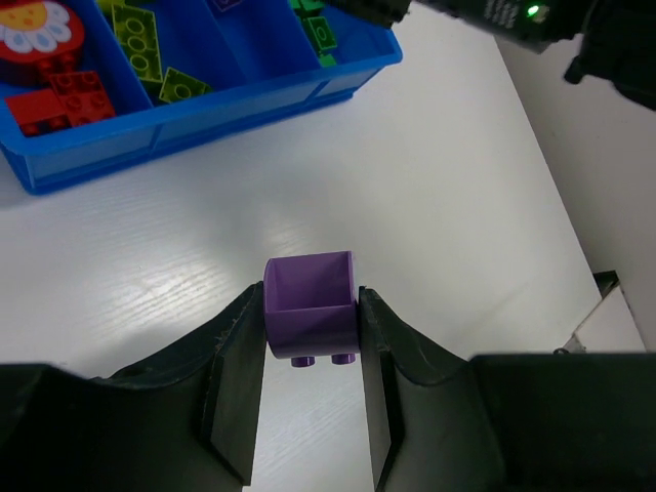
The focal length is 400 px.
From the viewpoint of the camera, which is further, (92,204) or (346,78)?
(346,78)

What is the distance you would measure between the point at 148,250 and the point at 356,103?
0.291 m

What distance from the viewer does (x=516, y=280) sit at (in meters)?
0.566

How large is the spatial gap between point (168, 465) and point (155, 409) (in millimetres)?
16

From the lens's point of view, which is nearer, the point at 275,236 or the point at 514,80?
the point at 275,236

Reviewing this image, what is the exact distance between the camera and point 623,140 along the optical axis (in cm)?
65.2

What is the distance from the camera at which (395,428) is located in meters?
0.068

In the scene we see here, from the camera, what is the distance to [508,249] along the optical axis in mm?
574

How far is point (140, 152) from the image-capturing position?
305 mm

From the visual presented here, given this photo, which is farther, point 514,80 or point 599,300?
point 514,80

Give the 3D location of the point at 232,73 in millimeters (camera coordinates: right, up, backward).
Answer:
(-82, 142, -328)

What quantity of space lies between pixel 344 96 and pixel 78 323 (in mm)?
336

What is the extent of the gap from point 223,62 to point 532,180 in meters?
0.531

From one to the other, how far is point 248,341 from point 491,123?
625mm

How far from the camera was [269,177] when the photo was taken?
0.385 metres

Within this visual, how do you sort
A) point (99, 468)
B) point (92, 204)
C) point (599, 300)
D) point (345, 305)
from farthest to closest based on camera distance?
point (599, 300) > point (92, 204) > point (345, 305) > point (99, 468)

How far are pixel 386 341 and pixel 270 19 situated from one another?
1.275 ft

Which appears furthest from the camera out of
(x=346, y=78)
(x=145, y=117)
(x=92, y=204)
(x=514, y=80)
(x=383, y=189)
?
(x=514, y=80)

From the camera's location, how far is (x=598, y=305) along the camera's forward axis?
679 mm

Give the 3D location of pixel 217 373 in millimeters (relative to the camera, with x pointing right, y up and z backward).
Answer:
(-23, -25, -80)

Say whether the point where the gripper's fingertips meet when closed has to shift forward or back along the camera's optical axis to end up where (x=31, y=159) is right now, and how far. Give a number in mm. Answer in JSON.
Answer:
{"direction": "forward", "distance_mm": 79}

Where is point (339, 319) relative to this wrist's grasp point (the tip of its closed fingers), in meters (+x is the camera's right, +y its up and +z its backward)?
(0.009, -0.006, 0.014)

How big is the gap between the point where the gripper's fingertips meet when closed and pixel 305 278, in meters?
0.007

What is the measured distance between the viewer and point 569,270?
65.6 centimetres

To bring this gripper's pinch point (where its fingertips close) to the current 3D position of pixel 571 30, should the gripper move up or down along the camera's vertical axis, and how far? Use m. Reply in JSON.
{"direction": "up", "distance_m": 0.127}

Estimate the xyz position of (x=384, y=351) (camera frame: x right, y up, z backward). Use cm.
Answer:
(1.1, -2.2, -8.6)

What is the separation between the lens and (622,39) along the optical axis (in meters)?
0.179
